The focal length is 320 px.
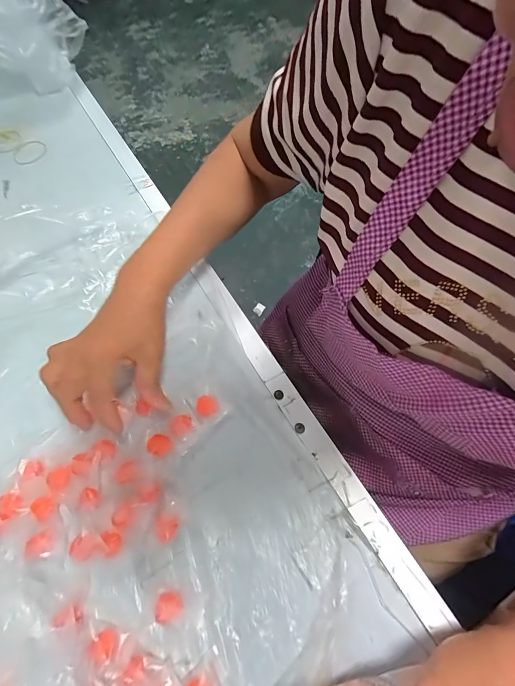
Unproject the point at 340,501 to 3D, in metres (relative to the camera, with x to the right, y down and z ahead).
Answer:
(0.077, 0.146, 0.297)

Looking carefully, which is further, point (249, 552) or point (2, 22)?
point (2, 22)

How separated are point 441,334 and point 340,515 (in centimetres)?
18.5

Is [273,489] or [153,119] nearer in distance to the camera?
[273,489]

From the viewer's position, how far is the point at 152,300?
0.980 ft

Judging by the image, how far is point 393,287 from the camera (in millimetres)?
218

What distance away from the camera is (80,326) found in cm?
38.0

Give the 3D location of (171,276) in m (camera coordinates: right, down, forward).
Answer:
(-0.082, -0.063, 0.309)

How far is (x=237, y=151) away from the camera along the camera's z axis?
336 mm

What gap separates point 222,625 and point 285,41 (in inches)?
108.45

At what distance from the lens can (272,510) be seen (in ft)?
0.963

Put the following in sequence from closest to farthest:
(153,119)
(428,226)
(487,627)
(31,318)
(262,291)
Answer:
(428,226) < (487,627) < (31,318) < (262,291) < (153,119)

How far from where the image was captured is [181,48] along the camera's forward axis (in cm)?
216.0

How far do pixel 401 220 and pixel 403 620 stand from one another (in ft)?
1.020

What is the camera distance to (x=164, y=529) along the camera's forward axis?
0.927 feet

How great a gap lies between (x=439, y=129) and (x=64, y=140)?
0.588 meters

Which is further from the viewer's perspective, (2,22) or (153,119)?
(153,119)

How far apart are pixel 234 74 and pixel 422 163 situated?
7.478ft

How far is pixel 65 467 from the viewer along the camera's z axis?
0.298m

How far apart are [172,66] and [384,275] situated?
252.5 centimetres

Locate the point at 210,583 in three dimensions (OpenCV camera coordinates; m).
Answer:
(-0.040, 0.202, 0.271)

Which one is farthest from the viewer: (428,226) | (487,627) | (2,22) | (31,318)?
(2,22)

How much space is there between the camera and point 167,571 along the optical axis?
0.276 meters
